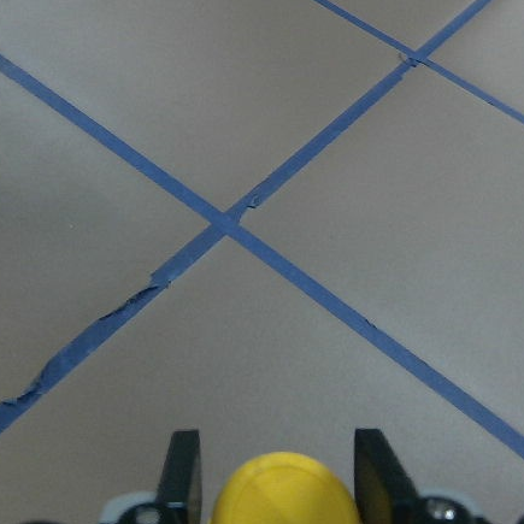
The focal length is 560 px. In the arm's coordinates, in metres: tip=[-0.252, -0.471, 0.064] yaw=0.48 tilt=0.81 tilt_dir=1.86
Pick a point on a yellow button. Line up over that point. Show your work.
Yellow button: at (282, 501)
Where the gripper would land: (276, 461)
Offset right in the image ≈ -0.002 m
Offset up in the image ≈ -0.014 m
Image right, in the arm's axes = (cos(yaw), sin(yaw)) = (cos(0.48), sin(0.48)) = (0.887, 0.462)
Image up, in the arm's axes = (-sin(yaw), cos(yaw)) = (-0.462, 0.887)
Move = offset right * image right + offset up * image up = -0.002 * (0.887, 0.462) + (-0.014) * (-0.462, 0.887) = (0.005, -0.013) m
New position = tip + move = (-0.252, -0.471) + (0.005, -0.013) = (-0.247, -0.484) m
Length of the move = sqrt(0.005^2 + (-0.013)^2) = 0.014 m
Lined up to begin with (within 0.02 m)? 0.014 < 0.02, so yes
